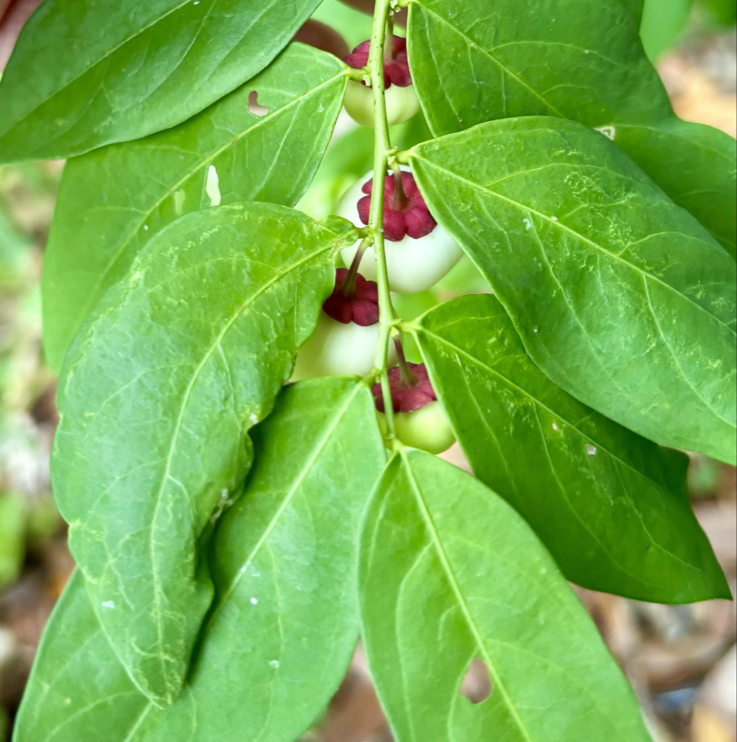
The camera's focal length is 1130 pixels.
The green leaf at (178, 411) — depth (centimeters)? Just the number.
12.5
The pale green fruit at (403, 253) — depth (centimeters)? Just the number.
15.0
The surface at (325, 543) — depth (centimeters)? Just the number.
13.1
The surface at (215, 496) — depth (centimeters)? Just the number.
12.6
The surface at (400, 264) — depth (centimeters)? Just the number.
15.1
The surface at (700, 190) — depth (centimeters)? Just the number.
15.0
